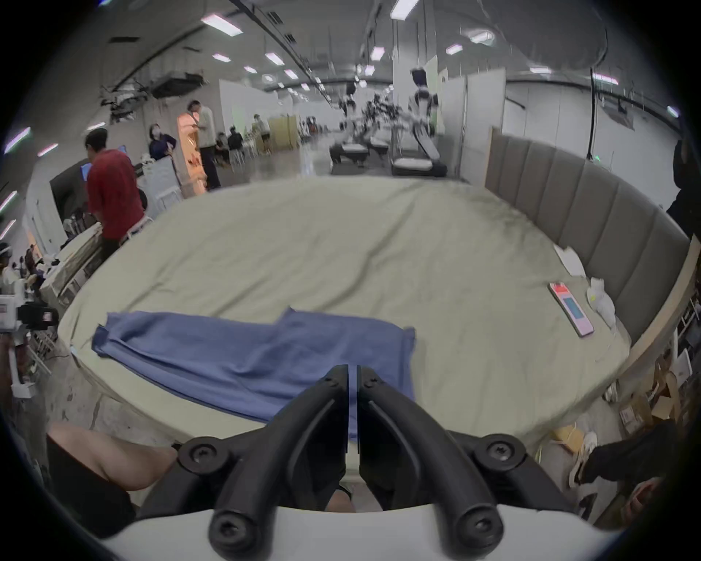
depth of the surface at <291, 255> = 45 cm.
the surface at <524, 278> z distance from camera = 39 cm.
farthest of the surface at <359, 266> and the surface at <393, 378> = The surface at <359, 266>.
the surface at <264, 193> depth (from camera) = 84 cm.
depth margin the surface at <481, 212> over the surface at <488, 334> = 38 cm.
